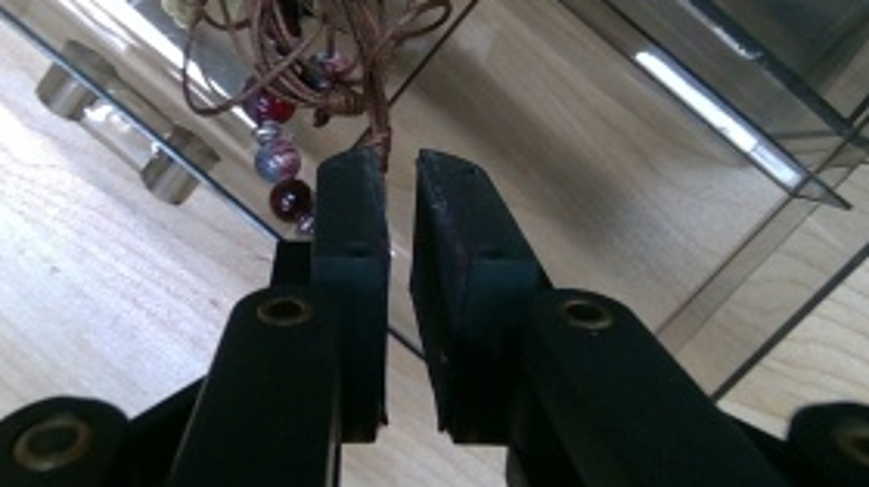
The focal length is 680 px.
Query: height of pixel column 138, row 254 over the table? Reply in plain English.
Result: Measured up from the table, pixel column 138, row 254 is at 0.0 cm.
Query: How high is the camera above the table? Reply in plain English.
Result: The lens's height over the table is 16.5 cm.
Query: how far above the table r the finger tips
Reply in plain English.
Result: The tool tip's height over the table is 5.3 cm.
